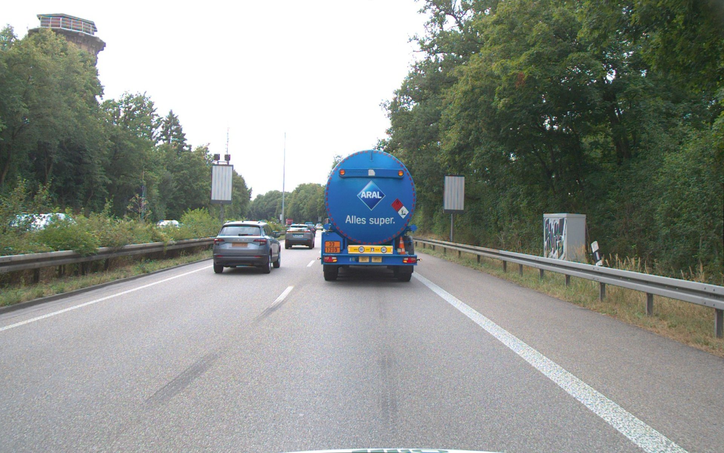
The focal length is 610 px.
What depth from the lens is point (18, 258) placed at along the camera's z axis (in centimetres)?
1208

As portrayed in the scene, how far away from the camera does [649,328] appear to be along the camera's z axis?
30.0 feet

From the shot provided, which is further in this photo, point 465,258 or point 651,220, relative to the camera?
point 465,258

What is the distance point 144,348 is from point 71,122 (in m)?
43.1

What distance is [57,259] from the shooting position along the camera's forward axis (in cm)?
1387

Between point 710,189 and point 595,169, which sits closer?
point 710,189

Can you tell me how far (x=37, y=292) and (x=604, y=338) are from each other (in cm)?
1047

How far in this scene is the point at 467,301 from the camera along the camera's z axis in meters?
12.5

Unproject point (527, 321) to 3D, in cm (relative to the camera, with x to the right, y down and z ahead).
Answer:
(256, 151, 975)

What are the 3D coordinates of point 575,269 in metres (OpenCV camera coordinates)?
(4.75, 1.01, 13.89)

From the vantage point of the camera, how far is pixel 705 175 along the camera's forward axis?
14779 mm

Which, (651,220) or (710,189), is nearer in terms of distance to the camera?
(710,189)

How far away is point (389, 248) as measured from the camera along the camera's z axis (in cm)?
1481

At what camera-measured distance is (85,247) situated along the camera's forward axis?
14.9 meters

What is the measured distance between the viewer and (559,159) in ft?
79.6

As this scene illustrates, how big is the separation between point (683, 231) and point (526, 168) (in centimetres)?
1449

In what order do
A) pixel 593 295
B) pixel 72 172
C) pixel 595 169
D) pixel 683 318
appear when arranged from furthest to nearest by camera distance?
pixel 72 172 > pixel 595 169 > pixel 593 295 > pixel 683 318

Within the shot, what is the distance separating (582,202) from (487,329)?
16358mm

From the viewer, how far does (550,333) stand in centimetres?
857

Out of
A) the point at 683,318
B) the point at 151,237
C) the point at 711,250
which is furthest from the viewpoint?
the point at 151,237

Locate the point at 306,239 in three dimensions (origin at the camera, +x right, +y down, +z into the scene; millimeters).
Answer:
(-3856, 1003, 38026)

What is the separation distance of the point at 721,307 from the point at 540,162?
18094 millimetres

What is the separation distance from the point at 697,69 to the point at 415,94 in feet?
101
